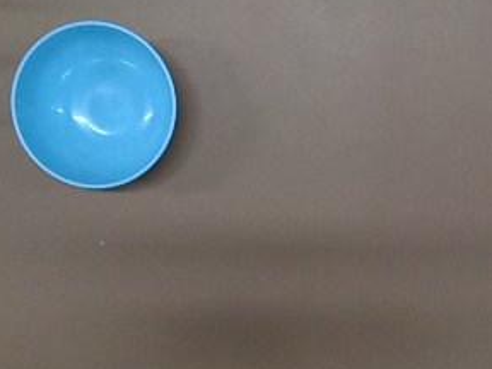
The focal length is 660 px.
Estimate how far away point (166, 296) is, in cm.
60.4
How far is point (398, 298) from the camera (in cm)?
60.0
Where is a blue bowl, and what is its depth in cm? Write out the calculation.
Location: (91, 94)
Opposite edges: (34, 45), (152, 164)
Size in the image = √((152 − 34)² + (164 − 45)²) = 168 px
True size ≈ 13.5 cm
Distance = focal length × true size / size in the image = 660 × 13.5 / 168 = 53.0 cm
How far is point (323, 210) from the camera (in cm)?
59.3
